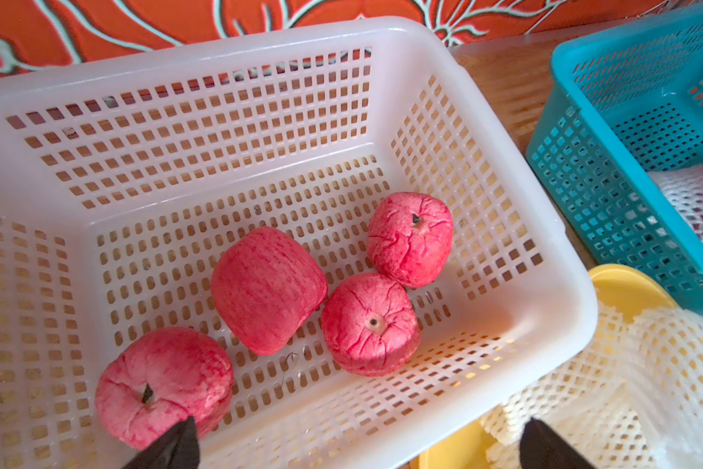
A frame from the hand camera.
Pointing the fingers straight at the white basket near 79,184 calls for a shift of 0.211 meters left and 0.021 meters up.
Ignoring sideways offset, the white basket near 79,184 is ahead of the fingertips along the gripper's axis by 0.177 meters.
